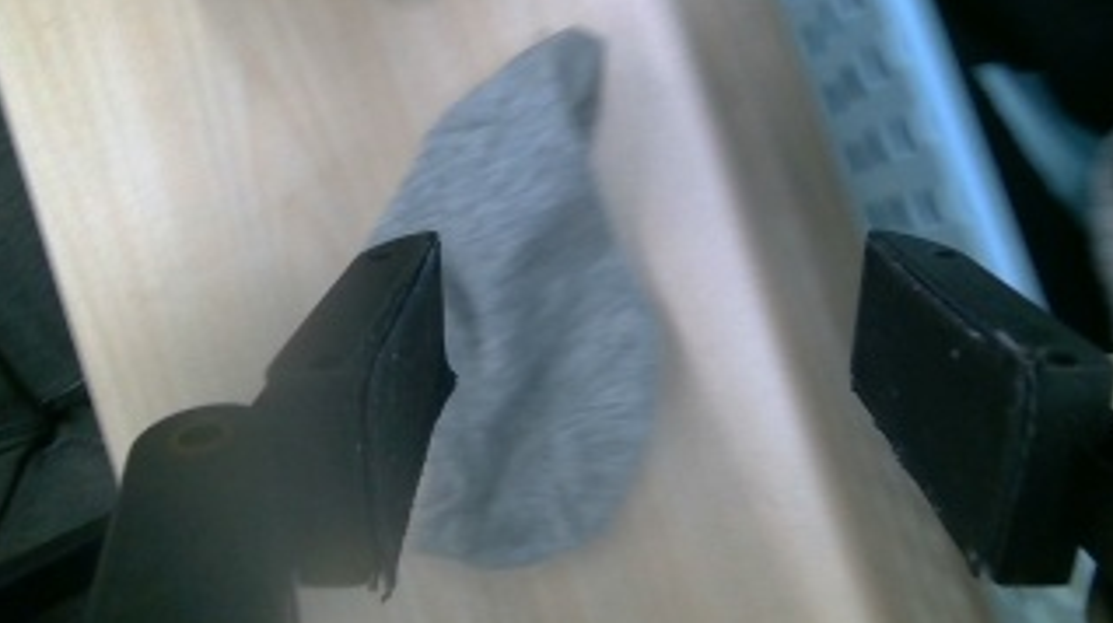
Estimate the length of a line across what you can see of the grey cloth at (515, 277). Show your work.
Real span ≈ 12.7 cm
Edge pixels: (490, 81), (551, 553)
Span in pixels = sqrt((551 - 490)^2 + (553 - 81)^2) = 476 px
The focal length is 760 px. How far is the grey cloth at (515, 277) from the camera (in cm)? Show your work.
Distance from the camera = focal length * real span / span in pixels = 760 * 12.7 / 476 = 20.3 cm
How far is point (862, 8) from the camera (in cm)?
14.5
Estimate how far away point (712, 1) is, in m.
0.206
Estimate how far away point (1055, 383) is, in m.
0.066
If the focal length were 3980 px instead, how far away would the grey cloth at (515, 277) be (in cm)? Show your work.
Distance from the camera = focal length * real span / span in pixels = 3980 * 12.7 / 476 = 106.2 cm
